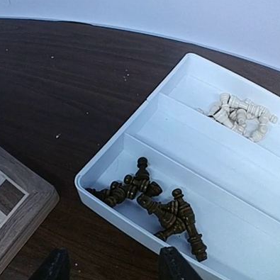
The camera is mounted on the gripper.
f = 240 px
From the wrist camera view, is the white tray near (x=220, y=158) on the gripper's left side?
No

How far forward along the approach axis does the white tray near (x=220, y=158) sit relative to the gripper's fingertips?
The white tray near (x=220, y=158): 7 in.

